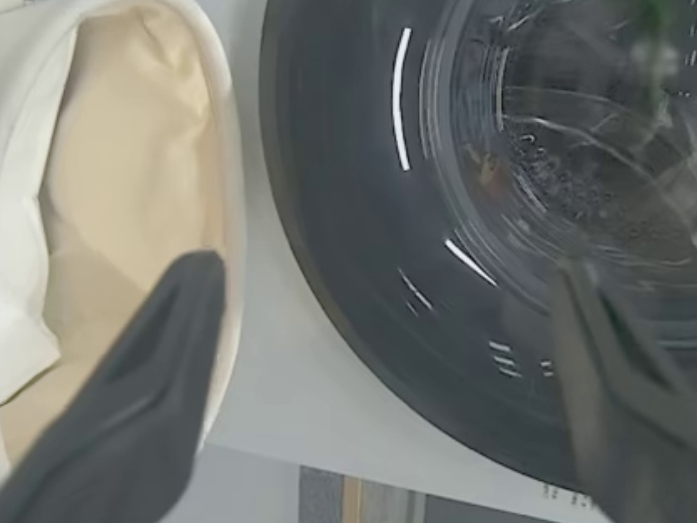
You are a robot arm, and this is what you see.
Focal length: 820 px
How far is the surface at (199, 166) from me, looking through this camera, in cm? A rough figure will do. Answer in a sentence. Looking through the camera, the surface at (199, 166) is about 59 centimetres away.
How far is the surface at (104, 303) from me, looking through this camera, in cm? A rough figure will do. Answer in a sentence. Seen from the camera, the surface at (104, 303) lies at a depth of 63 centimetres.
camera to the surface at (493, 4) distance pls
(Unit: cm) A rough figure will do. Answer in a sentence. The range from the camera to the surface at (493, 4) is 54 centimetres.
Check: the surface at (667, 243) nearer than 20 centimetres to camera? No
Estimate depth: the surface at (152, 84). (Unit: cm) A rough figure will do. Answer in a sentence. In this image, the depth of the surface at (152, 84) is roughly 55 centimetres.
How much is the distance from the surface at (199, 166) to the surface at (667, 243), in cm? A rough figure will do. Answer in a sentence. The surface at (199, 166) and the surface at (667, 243) sit about 33 centimetres from each other.
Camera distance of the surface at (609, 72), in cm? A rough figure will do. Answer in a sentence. Relative to the camera, the surface at (609, 72) sits at a depth of 53 centimetres.
